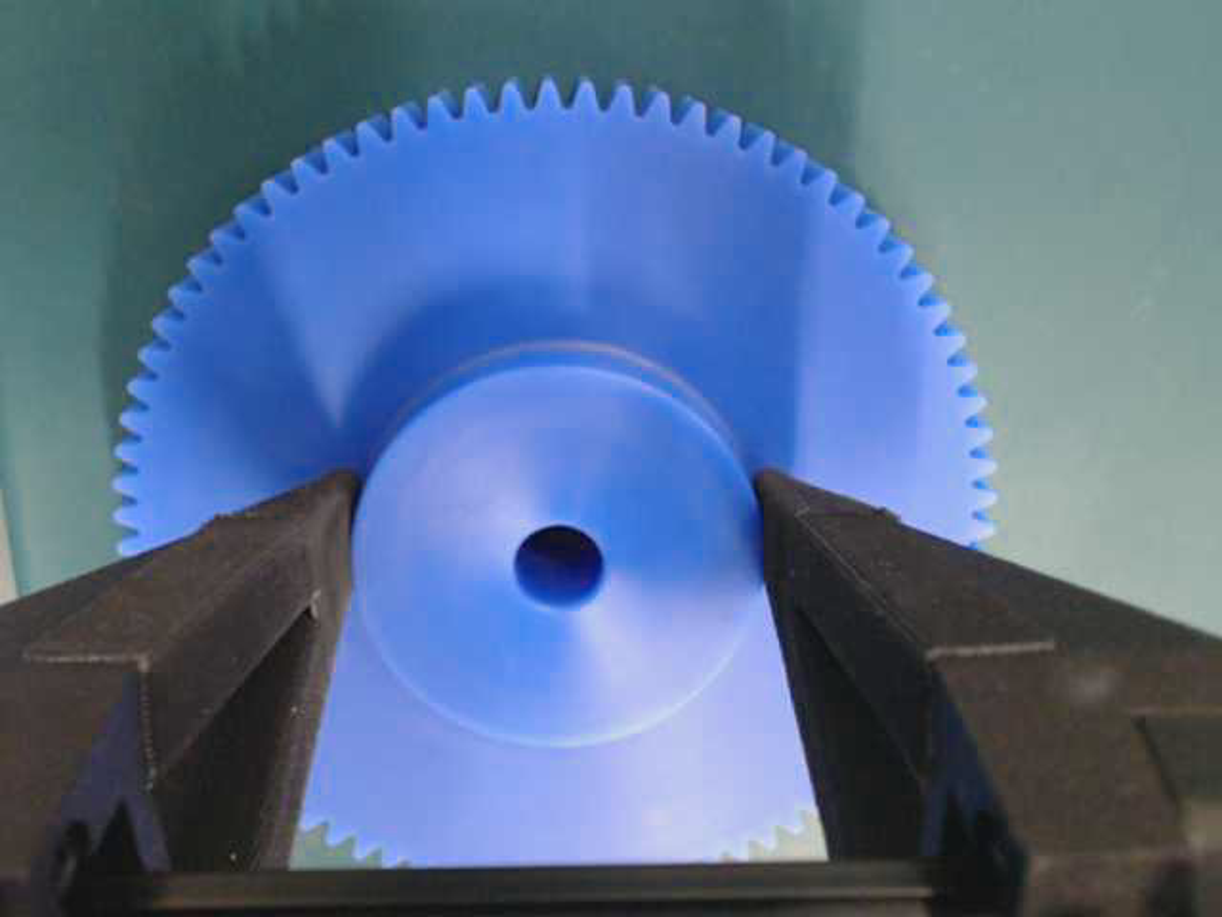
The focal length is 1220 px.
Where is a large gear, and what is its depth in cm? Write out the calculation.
Pixel: (571, 323)
Edges: (116, 480), (990, 463)
Size in pixels = √((990 − 116)² + (480 − 463)²) = 874 px
Physical size ≈ 11.7 cm
Depth = focal length × physical size ÷ size in pixels = 1220 × 11.7 ÷ 874 = 16.3 cm
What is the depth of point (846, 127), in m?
0.159
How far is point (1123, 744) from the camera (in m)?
0.087
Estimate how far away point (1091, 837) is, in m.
0.075
